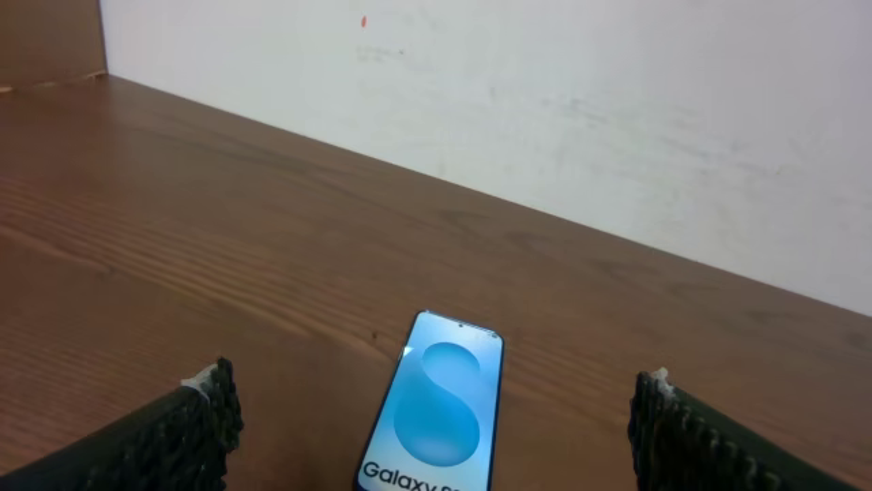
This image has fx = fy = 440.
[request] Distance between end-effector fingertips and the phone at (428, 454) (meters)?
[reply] Roughly 0.185 metres.
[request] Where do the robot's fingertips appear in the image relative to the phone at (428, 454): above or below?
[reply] Above.
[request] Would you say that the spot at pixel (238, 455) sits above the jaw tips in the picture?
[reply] No.
